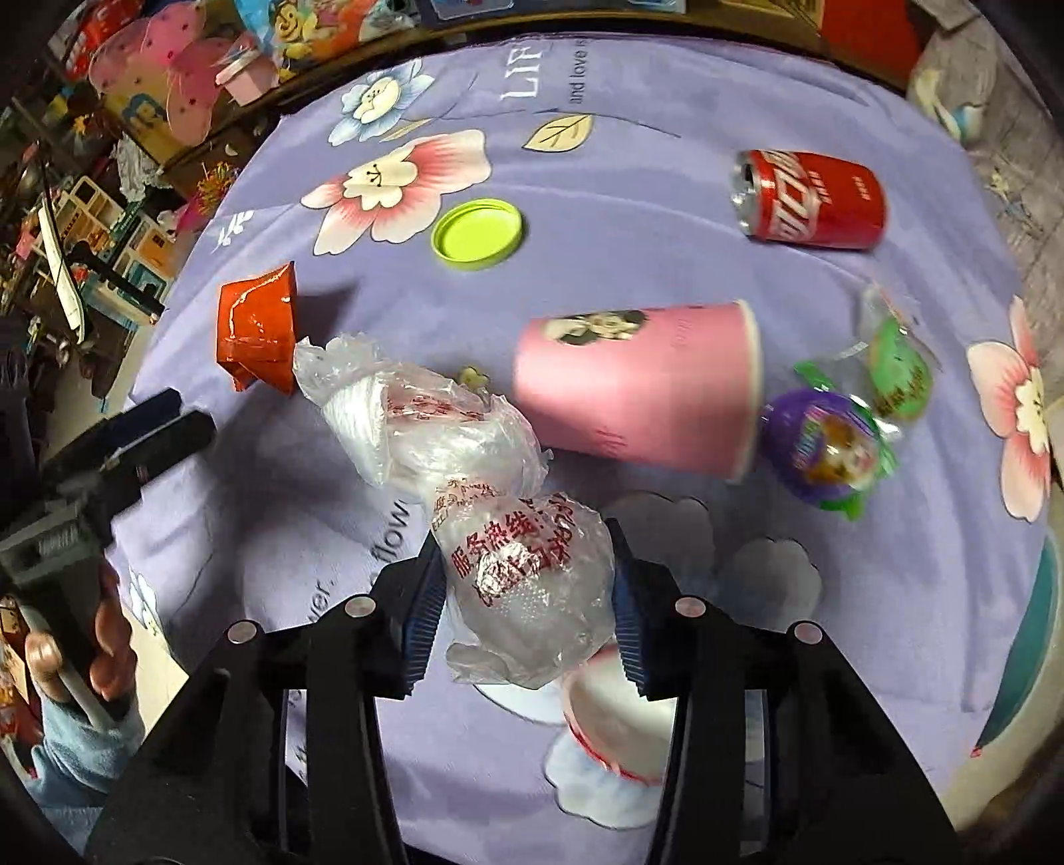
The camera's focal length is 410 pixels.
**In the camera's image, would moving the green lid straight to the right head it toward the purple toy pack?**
yes

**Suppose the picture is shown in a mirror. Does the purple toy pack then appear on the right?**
no

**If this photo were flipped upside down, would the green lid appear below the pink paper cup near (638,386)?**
yes

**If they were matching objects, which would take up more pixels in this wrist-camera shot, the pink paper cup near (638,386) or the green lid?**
the pink paper cup

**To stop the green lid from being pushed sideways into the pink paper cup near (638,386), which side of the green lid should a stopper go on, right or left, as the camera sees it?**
right

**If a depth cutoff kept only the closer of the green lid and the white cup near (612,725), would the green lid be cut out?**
yes

